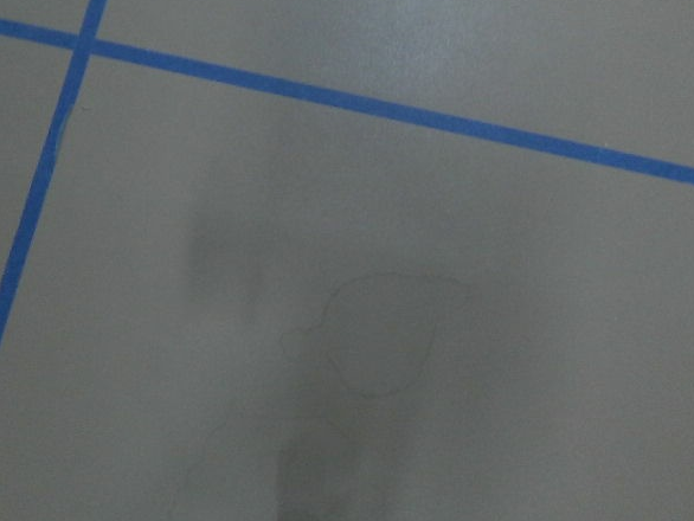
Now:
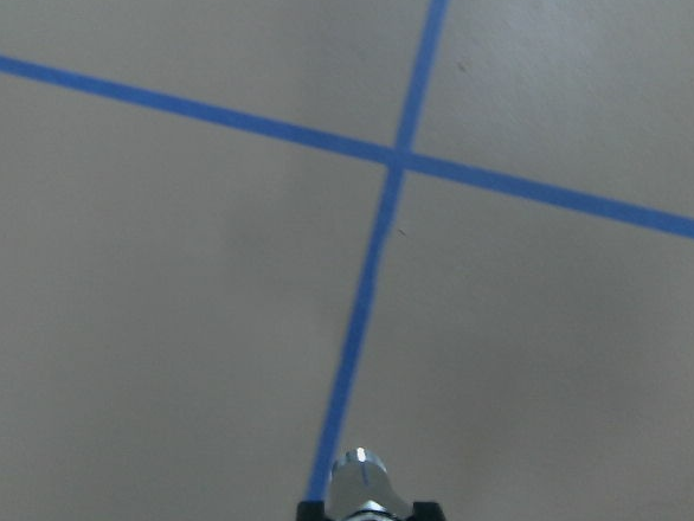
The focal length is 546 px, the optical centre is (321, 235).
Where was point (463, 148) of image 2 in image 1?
[143, 35]
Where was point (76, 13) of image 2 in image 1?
out of view
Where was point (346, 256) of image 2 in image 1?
[31, 131]
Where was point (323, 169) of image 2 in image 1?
[14, 53]
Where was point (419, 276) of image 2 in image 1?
[98, 149]
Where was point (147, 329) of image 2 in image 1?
out of view
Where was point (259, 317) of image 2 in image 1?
out of view
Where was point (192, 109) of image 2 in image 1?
out of view
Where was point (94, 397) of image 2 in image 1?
out of view
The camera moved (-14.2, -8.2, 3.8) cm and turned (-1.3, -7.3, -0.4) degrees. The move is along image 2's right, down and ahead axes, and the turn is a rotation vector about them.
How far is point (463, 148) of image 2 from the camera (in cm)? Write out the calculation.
Same point in image 1: (143, 35)
Lens distortion: small
Without the rotation = (143, 35) rotated by (1.3, 7.3, 0.4) degrees = (218, 27)
Shift in x = 218 - 463 = -245 px
Pixels from centre = 218 - 321 = -103 px
Depth = (focal length * move right - pixels from centre * move ahead) / shift = (546 * (-14.2) - (-103) * 3.8) / (-245) = (-7753.2 - (-391.4)) / (-245) = -7361.8 / (-245) = 30.0 cm
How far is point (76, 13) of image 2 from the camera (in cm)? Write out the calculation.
Same point in image 1: out of view, so can't triangulate
Estimated depth ~ 34.0 cm
